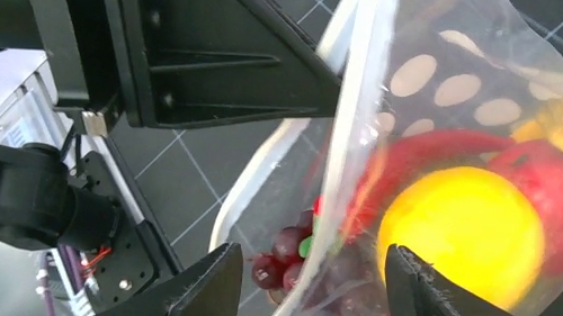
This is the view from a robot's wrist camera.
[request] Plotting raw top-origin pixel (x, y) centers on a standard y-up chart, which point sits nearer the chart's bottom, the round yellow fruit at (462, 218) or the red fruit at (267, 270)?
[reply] The round yellow fruit
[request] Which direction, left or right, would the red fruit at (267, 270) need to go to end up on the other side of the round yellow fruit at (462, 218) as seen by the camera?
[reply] Right
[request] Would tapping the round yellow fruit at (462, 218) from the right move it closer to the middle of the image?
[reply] Yes
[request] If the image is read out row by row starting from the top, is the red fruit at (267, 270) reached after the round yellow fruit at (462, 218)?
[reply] Yes
